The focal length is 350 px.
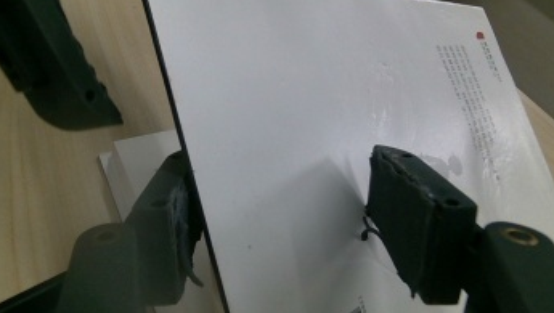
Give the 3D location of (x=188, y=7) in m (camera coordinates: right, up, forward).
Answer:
(-0.023, 0.039, 0.088)

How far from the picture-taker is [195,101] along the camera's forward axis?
8.4 cm

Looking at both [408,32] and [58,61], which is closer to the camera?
[58,61]

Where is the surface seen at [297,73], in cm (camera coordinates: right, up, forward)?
(0.7, 2.7, 11.2)

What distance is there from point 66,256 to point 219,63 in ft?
0.32

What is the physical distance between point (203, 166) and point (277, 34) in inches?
2.07

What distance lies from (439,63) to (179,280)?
0.17 metres

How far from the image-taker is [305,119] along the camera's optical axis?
107 mm

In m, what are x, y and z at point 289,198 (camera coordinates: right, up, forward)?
(0.003, -0.011, 0.092)

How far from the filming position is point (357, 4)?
0.16 metres

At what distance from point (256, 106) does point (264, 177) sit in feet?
0.06

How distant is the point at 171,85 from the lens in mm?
81

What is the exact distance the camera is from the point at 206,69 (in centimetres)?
8.7

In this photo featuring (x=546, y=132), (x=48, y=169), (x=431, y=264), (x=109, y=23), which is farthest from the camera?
(x=546, y=132)

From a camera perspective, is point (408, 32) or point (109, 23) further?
point (109, 23)

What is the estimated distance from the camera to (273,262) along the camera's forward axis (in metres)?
0.09

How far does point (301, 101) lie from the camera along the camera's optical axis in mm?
108

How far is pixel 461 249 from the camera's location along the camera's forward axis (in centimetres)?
7.6

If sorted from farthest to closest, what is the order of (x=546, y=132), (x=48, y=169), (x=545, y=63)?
(x=545, y=63) > (x=546, y=132) > (x=48, y=169)

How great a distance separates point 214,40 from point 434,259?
0.07 m

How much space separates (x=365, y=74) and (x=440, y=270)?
89 mm

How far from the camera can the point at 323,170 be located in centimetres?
10.3
